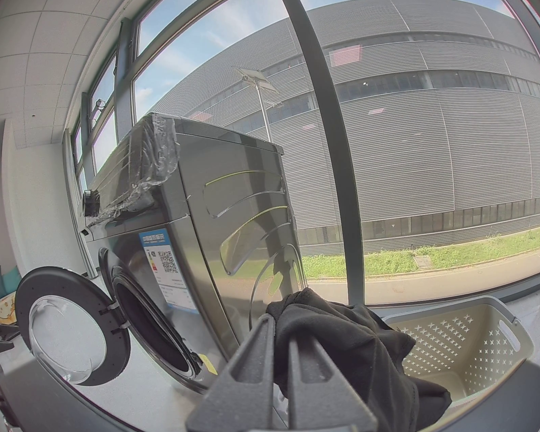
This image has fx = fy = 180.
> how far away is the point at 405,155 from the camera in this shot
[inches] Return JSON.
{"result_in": 20.9}
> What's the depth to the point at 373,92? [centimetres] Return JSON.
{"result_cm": 52.1}
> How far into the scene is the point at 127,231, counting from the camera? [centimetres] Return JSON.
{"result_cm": 20.9}
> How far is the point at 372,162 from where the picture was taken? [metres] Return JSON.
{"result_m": 0.590}
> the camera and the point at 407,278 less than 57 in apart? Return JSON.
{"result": true}
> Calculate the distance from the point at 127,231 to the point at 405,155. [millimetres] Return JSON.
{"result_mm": 811}
